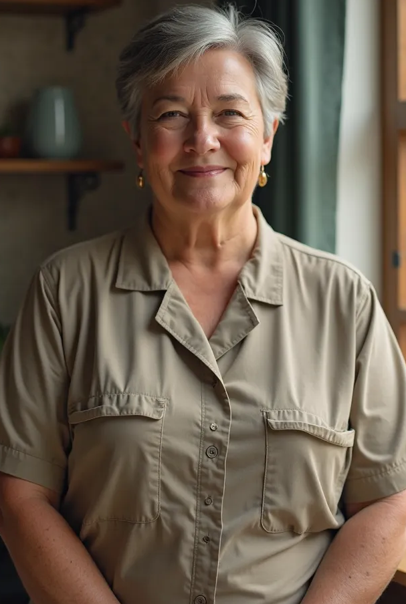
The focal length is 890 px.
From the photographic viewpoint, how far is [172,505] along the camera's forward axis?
1.57 m

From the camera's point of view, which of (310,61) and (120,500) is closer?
(120,500)

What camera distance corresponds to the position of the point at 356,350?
66.1 inches

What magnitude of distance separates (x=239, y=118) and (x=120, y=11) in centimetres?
129

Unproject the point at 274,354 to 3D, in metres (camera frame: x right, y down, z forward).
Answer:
(0.13, 0.10, 1.65)

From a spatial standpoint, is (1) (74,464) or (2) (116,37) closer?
(1) (74,464)

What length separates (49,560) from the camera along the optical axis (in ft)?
5.21

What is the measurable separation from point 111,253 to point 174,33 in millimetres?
442

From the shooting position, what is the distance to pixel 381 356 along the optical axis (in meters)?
1.69

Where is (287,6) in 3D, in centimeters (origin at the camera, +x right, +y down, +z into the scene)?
(19, -66, 197)

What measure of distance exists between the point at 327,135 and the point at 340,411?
26.7 inches

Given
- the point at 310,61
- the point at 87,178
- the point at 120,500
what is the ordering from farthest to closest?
the point at 87,178
the point at 310,61
the point at 120,500

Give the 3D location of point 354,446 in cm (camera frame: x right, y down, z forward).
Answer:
(29, 27, 168)

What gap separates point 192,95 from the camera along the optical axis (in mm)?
1637

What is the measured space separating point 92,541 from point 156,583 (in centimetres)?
15

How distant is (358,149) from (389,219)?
183 mm

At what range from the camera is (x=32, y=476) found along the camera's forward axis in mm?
1628

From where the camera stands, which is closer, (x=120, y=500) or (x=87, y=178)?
(x=120, y=500)

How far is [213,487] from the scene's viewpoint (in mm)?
1567

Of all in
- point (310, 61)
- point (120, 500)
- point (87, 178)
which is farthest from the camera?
point (87, 178)

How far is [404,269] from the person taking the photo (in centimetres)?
211

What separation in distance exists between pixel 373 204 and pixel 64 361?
2.94 ft

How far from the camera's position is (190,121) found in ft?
5.41
